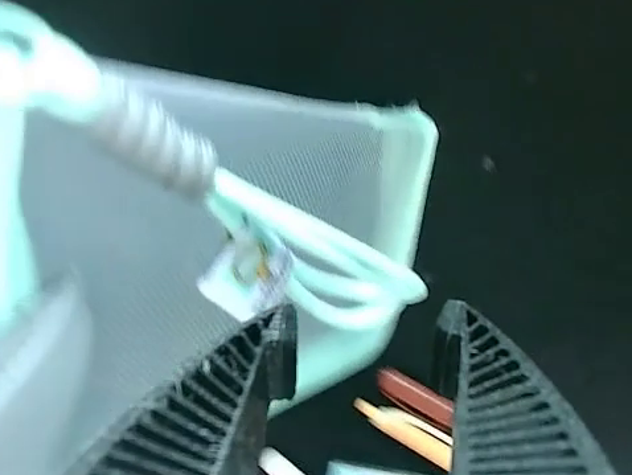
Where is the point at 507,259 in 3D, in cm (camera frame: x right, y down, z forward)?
(10.2, 1.2, 32.1)

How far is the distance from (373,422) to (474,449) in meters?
0.24

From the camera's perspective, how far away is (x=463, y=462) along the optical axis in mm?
88

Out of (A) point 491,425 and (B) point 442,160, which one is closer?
(A) point 491,425

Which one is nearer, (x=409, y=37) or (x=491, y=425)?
(x=491, y=425)

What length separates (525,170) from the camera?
331mm

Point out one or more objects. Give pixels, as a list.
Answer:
- grey wrap (148, 139)

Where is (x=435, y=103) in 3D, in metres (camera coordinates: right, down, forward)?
(0.072, -0.080, 0.358)

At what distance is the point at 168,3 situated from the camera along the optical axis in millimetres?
447

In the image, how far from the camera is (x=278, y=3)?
1.361 ft

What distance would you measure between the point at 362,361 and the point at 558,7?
234 millimetres

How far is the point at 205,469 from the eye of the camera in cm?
9.0

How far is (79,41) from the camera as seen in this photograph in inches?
18.27

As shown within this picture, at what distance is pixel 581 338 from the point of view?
0.984 ft

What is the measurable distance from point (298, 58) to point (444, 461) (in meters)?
0.26

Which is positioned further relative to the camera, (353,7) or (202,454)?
(353,7)

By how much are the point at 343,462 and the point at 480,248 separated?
136 mm

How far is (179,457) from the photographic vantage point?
3.61 inches
